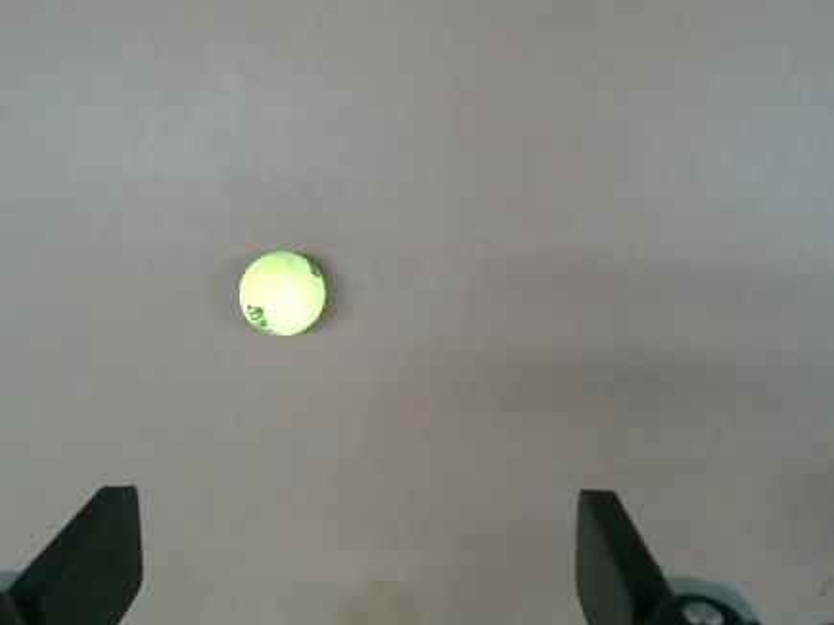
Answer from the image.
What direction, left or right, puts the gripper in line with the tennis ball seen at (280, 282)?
left

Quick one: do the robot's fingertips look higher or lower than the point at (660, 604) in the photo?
higher

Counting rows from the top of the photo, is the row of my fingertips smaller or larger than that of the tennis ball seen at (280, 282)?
larger

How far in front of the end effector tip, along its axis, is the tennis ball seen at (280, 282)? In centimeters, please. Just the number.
42.5

